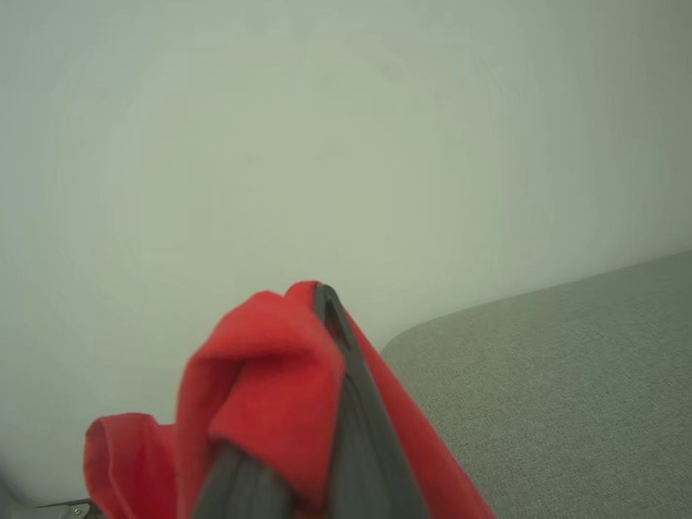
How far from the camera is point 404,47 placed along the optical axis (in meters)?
0.493

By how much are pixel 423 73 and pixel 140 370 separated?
708 mm

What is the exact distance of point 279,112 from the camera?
51.8cm

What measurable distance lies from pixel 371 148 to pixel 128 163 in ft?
1.228

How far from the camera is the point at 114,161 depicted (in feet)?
1.754

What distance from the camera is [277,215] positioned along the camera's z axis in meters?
0.563

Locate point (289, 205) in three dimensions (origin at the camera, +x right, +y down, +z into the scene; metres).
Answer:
(-0.089, -0.087, 0.558)

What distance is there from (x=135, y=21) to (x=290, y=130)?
247 millimetres

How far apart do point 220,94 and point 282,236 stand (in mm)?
221

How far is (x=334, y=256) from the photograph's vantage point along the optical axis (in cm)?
58.3

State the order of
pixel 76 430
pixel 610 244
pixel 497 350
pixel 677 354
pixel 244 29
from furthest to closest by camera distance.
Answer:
pixel 76 430, pixel 610 244, pixel 244 29, pixel 497 350, pixel 677 354

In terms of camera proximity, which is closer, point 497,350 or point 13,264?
point 497,350

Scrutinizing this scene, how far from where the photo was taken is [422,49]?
495 millimetres

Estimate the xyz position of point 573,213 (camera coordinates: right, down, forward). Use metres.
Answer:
(0.349, -0.070, 0.559)

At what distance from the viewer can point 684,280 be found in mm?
445

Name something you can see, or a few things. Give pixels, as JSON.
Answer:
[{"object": "clothing", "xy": [269, 389]}]

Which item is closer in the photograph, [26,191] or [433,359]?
[433,359]

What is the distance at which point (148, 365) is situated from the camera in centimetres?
64.7
